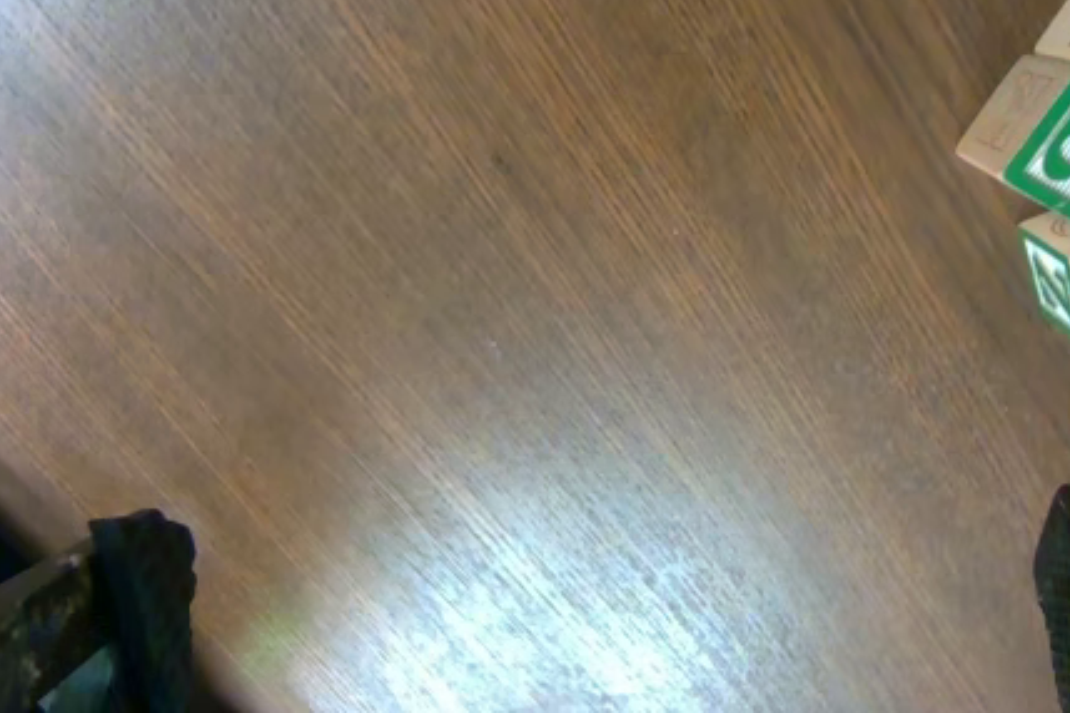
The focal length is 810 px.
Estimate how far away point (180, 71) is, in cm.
22.5
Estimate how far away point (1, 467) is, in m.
0.275
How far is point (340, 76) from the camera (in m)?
0.223
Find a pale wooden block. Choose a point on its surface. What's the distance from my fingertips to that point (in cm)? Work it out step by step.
Where the fingertips would meet: pixel (581, 553), depth ~ 9.5 cm
Pale wooden block: pixel (1041, 78), depth ~ 19.6 cm
Ahead = object depth - fingertip depth = 19.6 - 9.5 = 10.1 cm
Right of the fingertips ~ 11.1 cm
Down from the fingertips ~ -8.0 cm
Straight-line distance = sqrt(ahead**2 + right**2 + down**2) = sqrt(10.1**2 + 11.1**2 + (-8.0)**2) = 17.0 cm
